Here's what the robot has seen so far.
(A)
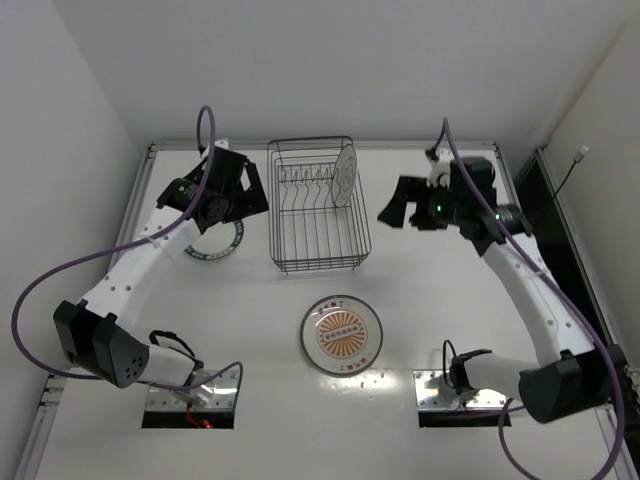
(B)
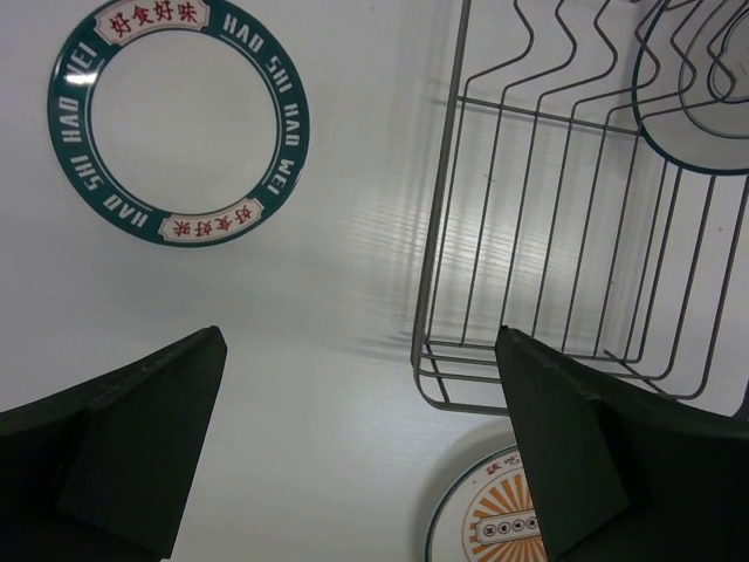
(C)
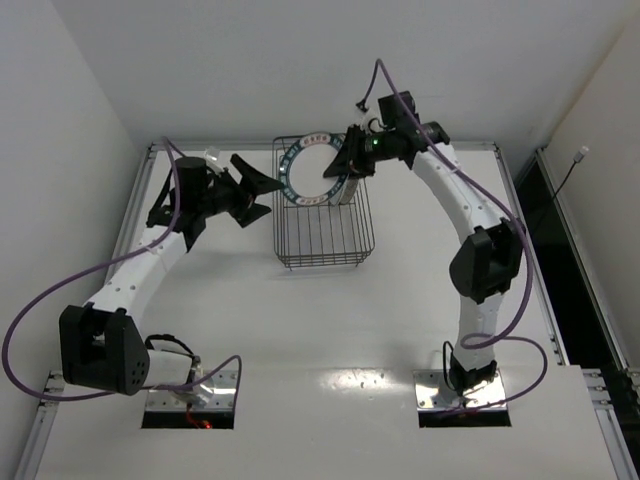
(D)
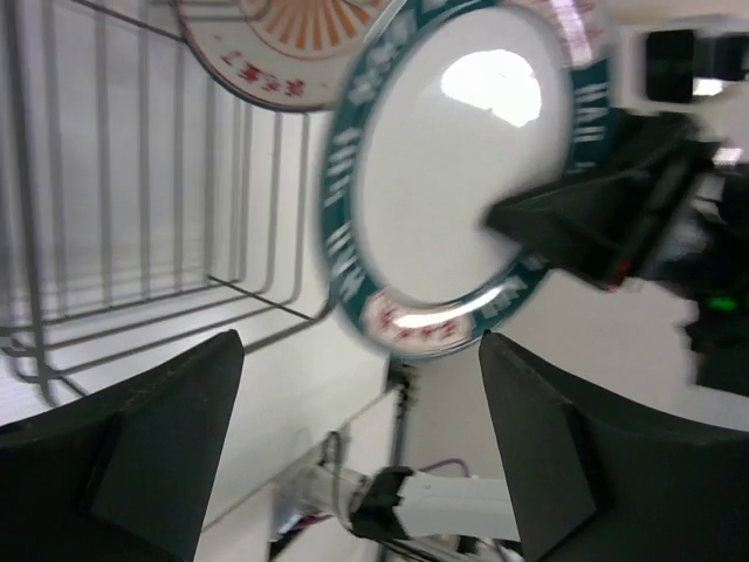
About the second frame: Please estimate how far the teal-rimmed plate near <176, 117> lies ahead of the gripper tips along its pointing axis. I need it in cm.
23.0 centimetres
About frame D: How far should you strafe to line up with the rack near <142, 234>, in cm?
Left 17.2 centimetres
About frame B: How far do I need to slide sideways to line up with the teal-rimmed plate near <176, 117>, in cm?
Left 14.2 centimetres
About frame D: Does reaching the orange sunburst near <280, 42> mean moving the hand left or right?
Left
